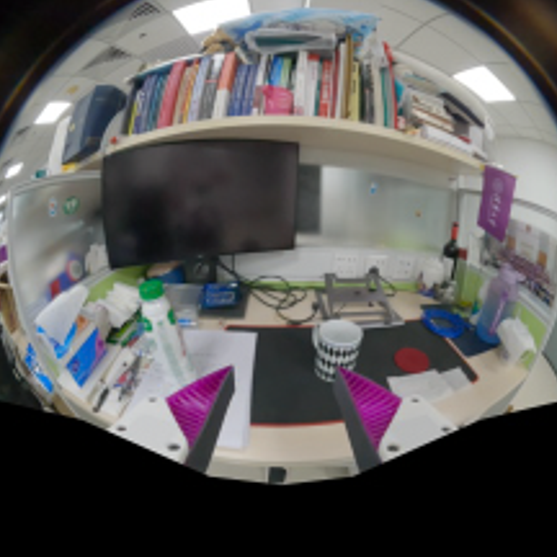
Relative to the camera, is the dark desk mat located at (x=282, y=380) nearer than the dark bottle located at (x=452, y=251)?

yes

So how far away from us is the black monitor located at (x=199, y=205) in this picture (centimetres)? Round it.

56 cm

Compare the depth of point (x=158, y=444) and the black-and-white patterned cup located at (x=336, y=346); which is closer to the camera?

point (x=158, y=444)

What's the camera's distance to the green cap located at (x=150, y=290) (centimetres)? Round it.

31 cm

So how far is the green cap located at (x=150, y=290) from the dark bottle located at (x=452, y=251) (centimetres)? Round it.

90 cm

